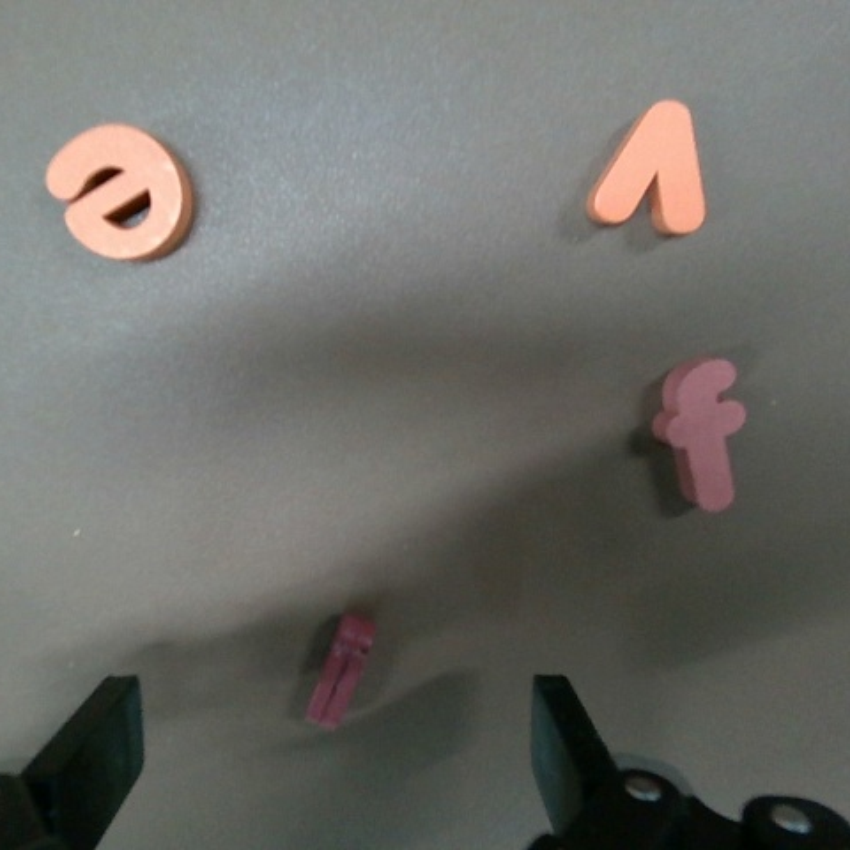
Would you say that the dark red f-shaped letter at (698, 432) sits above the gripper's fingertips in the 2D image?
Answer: yes
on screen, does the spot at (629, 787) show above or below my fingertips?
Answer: below
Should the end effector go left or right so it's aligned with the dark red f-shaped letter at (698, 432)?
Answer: right
